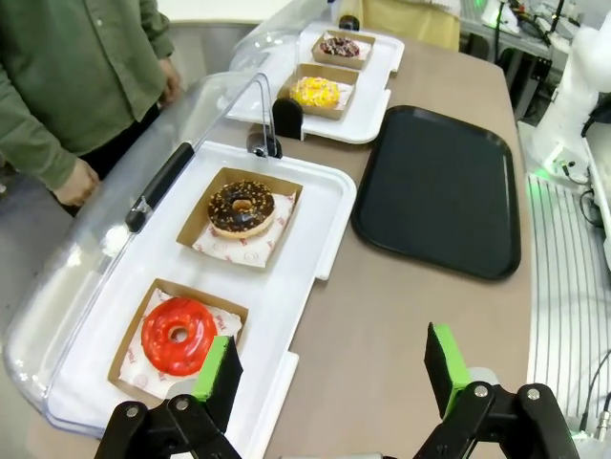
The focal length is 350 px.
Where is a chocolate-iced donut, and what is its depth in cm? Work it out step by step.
Pixel: (241, 209)
Endpoints: (209, 218), (273, 201)
Size in the image = sqrt((273 - 209)**2 + (218 - 201)**2) = 66 px
Real size ~ 9.1 cm
Distance = focal length * real size / size in the image = 350 * 9.1 / 66 = 48.3 cm
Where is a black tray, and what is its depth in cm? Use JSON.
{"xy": [437, 201], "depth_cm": 51.4}
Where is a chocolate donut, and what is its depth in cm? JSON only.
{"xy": [336, 45], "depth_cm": 72.5}
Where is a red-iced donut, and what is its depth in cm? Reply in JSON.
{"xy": [177, 317], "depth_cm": 36.3}
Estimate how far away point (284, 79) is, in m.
0.689
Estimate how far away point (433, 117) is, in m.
0.629
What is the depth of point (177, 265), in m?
0.447
